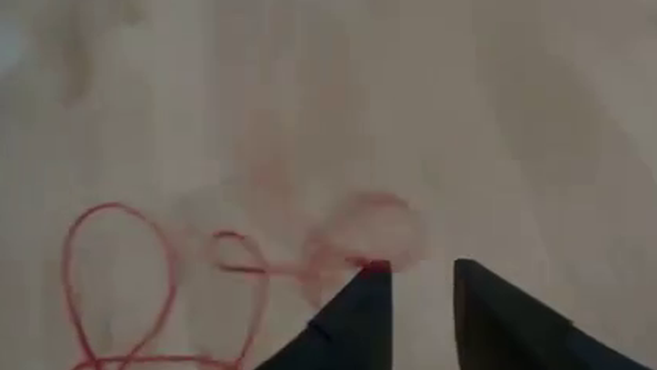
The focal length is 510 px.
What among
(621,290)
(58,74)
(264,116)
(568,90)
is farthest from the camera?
(58,74)

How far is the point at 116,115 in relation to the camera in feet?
1.035

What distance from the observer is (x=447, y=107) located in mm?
240

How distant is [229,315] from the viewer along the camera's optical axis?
24.8cm

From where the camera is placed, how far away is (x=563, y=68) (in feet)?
0.740

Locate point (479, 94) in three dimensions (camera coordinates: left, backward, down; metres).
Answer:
(-0.072, -0.237, -0.043)

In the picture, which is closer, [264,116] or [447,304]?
[447,304]

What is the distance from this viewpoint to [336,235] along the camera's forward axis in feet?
0.789

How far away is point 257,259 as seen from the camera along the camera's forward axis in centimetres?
25.2

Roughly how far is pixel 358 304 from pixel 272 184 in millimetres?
186

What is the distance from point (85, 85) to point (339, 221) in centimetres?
19.8

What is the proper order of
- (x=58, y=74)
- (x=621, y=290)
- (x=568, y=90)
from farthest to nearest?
(x=58, y=74), (x=568, y=90), (x=621, y=290)

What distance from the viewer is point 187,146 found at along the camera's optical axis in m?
0.289

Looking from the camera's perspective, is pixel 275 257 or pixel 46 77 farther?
pixel 46 77

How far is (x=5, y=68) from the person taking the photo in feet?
1.203

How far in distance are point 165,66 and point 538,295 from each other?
0.244 metres

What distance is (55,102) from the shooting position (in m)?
0.337

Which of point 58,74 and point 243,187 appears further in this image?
point 58,74

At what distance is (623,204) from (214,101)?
0.214m

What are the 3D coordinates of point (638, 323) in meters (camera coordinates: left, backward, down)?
(-0.119, -0.184, 0.053)

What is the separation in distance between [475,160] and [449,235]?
37 mm

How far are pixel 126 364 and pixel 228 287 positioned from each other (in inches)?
2.55

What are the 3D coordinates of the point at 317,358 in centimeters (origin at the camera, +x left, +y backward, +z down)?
(0.1, -6.4, 2.2)
